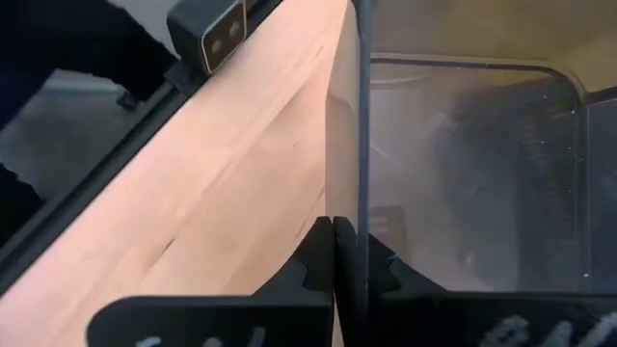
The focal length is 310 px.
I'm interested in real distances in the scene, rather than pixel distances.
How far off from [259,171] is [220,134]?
39 millimetres

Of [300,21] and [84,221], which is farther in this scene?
[300,21]

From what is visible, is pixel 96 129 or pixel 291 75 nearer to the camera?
pixel 96 129

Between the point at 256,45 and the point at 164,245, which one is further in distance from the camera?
the point at 256,45

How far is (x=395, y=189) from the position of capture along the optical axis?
0.726 ft

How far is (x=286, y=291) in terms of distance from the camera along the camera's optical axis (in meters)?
0.059

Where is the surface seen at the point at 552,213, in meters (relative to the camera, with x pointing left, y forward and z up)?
(-0.182, 0.230, -0.029)

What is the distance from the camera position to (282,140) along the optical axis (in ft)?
0.776

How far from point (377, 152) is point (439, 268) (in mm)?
92

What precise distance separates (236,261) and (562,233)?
0.781 feet

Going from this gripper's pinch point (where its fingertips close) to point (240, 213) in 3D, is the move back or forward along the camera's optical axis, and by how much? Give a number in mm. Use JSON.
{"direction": "forward", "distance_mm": 110}

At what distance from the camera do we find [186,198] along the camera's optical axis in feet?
0.696

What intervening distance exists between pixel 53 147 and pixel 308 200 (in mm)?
173

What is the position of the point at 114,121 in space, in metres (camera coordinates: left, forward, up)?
(0.132, 0.210, 0.036)

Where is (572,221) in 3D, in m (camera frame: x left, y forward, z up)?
(-0.197, 0.231, -0.035)

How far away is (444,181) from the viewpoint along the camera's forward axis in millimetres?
225

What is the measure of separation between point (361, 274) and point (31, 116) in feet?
0.811

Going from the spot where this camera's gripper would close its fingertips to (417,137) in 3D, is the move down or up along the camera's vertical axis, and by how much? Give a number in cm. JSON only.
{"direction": "up", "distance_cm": 4.5}

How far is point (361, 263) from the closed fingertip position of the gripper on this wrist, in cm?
3.8

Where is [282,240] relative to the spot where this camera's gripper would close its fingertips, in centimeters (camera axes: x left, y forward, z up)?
(2.9, 11.4, -2.8)

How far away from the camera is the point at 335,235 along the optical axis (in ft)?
0.296

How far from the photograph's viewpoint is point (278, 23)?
253 mm

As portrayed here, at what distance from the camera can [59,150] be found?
201 mm

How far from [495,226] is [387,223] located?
0.081m

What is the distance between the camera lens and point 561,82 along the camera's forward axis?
0.238 metres
